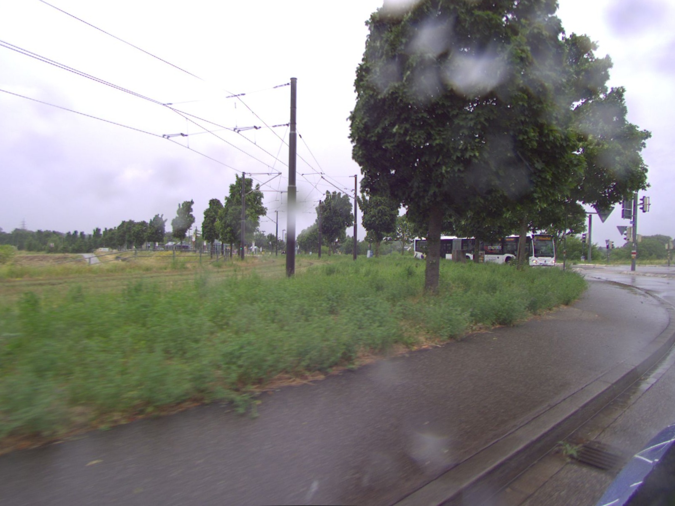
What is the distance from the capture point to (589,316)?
8.22 meters

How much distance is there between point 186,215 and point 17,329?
69.8m

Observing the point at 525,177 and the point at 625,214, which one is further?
the point at 625,214

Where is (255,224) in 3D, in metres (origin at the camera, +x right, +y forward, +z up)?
(-7.84, 39.50, 2.64)

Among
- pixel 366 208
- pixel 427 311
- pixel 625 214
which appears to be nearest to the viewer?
pixel 427 311

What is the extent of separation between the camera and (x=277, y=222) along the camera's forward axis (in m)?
65.8

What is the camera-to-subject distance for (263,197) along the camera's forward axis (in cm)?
4243

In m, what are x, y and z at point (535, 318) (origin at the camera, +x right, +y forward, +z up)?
(3.51, 7.72, -1.12)

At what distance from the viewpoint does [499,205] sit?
30.6 feet

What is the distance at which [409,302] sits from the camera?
7.48 meters

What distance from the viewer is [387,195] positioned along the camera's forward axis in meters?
9.29

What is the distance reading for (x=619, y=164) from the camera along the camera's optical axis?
1512 centimetres

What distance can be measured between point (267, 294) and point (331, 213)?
164 feet

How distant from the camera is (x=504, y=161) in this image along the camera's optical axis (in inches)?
318

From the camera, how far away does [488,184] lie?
809 centimetres

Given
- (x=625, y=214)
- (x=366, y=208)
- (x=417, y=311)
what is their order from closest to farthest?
(x=417, y=311) < (x=625, y=214) < (x=366, y=208)

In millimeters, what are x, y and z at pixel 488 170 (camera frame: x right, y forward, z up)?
(2806, 8010, 1479)

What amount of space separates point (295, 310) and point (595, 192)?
49.5ft

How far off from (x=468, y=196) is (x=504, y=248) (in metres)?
34.0

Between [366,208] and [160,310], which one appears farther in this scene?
[366,208]

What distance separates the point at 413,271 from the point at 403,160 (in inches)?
298

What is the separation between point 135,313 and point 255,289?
10.5 ft

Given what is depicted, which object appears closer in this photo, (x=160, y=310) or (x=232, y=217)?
(x=160, y=310)
